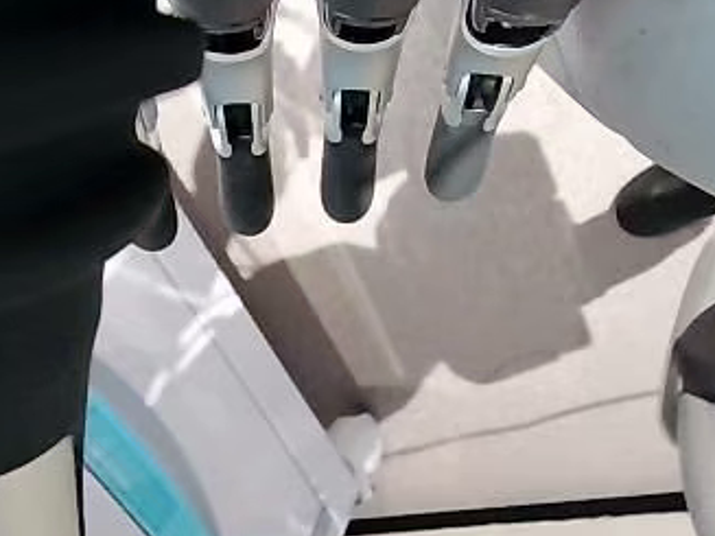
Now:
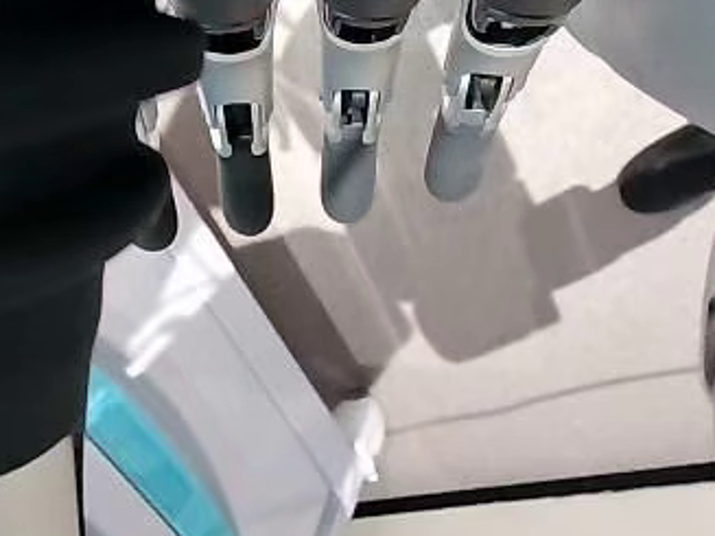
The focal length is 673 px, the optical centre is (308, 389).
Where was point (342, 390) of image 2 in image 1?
[337, 407]
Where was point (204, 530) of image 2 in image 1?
out of view
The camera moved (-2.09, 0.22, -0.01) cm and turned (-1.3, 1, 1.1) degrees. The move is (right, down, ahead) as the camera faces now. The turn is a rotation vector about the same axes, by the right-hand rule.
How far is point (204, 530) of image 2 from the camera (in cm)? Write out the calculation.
Same point in image 1: out of view, so can't triangulate
Depth by eye ≈ 60.4 cm
